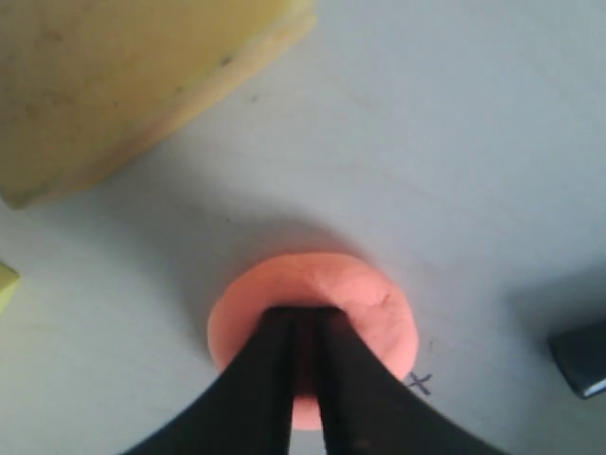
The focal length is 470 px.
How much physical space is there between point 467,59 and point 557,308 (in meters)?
0.071

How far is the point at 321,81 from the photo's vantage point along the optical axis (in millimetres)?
116

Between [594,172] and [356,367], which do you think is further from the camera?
[594,172]

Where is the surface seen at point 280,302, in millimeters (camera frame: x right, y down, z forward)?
(-5, 23, 113)

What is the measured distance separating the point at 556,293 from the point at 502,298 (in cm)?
1.4

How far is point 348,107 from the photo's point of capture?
0.117 m

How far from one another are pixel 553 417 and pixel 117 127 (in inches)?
5.46

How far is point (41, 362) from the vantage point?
14.2cm

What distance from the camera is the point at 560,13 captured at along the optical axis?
0.109m

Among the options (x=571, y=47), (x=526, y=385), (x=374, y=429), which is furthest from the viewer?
(x=526, y=385)

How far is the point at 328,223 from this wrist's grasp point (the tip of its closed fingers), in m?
0.031

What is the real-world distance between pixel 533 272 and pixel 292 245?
65 millimetres

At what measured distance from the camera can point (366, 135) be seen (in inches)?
4.68

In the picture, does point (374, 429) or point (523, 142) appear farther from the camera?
point (523, 142)

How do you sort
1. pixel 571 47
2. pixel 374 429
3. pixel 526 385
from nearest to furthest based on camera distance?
pixel 374 429, pixel 571 47, pixel 526 385

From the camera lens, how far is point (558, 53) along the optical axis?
4.38 inches

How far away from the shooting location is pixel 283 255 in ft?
0.416

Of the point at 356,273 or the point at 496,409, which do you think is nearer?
the point at 356,273

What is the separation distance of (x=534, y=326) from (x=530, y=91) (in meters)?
0.063

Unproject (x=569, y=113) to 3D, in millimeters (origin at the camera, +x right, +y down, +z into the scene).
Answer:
(65, -23, 114)

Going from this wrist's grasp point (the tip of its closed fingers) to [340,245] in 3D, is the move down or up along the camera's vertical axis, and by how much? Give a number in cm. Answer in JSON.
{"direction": "up", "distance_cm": 2.4}

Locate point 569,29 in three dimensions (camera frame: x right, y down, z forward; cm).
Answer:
(6.2, -4.2, 11.0)

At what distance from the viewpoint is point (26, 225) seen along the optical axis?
0.430 ft

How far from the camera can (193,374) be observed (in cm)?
14.0

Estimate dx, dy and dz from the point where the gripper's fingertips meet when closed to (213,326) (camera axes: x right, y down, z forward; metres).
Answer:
(-0.025, -0.003, 0.002)

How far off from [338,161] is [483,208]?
0.039 meters

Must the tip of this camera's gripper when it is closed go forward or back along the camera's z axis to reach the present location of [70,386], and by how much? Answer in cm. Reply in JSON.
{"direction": "forward", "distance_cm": 2.3}
